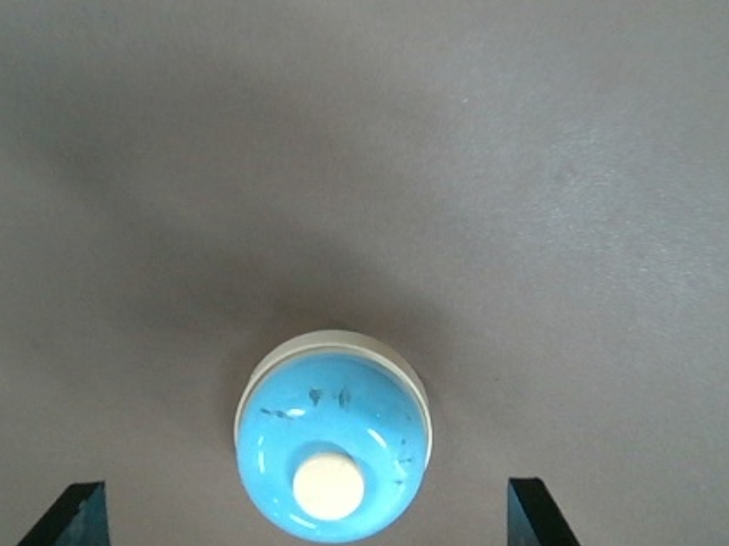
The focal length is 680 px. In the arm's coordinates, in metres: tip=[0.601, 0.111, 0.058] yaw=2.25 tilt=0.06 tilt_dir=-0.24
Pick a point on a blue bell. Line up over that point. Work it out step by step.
Blue bell: pixel (332, 436)
Where the gripper would land: (317, 442)
Offset right in the picture ≈ 0.004 m
Offset up in the picture ≈ 0.002 m
Picture right, in the arm's axes = (cos(yaw), sin(yaw)) = (cos(2.25), sin(2.25)) = (-0.628, 0.778)
Picture up, in the arm's axes = (-sin(yaw), cos(yaw)) = (-0.778, -0.628)
Move = offset right × picture right + offset up × picture up = 0.004 × (-0.628, 0.778) + 0.002 × (-0.778, -0.628) = (-0.004, 0.002) m
New position = tip + move = (0.601, 0.111) + (-0.004, 0.002) = (0.597, 0.113) m
Length of the move = √((-0.004)² + 0.002²) = 0.004 m
Lined up before moving (within 0.02 m)? 0.004 < 0.02, so yes
